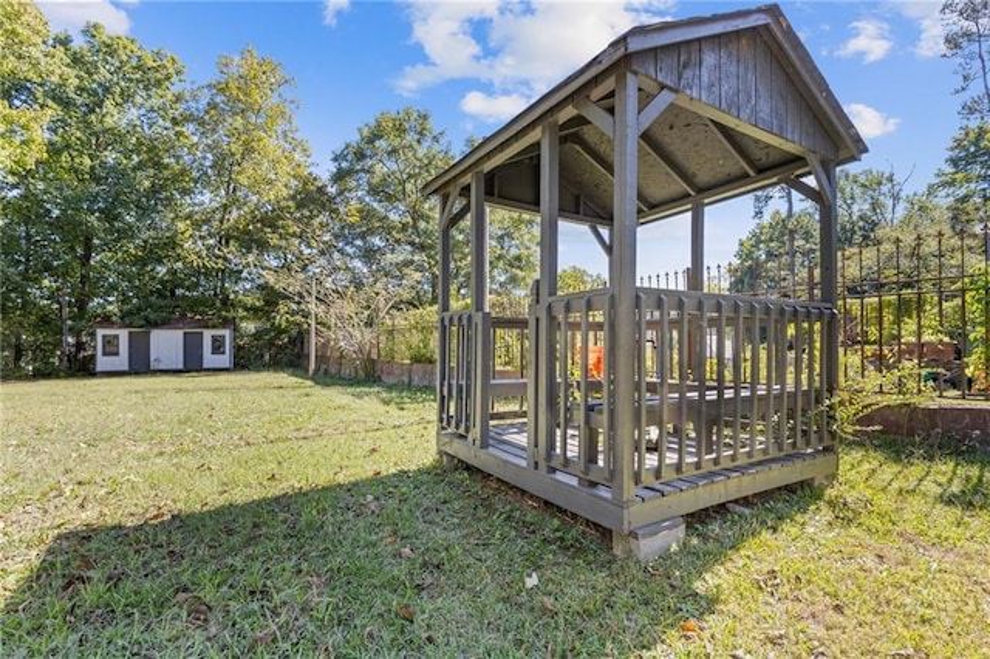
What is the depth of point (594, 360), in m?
5.607
